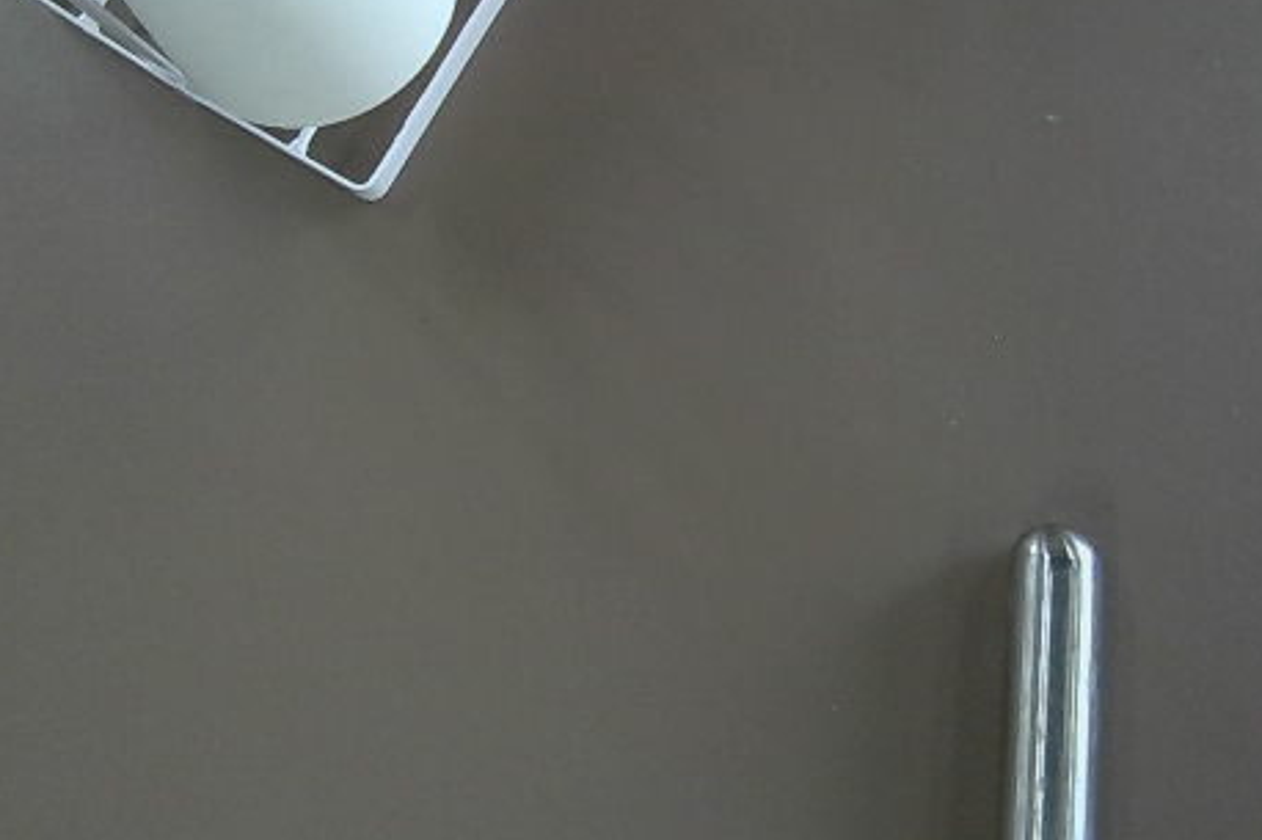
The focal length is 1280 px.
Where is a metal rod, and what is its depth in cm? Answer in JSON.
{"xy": [1053, 703], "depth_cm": 33.7}
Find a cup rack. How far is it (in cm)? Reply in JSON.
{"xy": [78, 1], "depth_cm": 31.3}
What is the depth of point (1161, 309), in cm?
37.0
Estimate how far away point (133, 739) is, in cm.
36.5
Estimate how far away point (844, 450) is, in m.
0.368
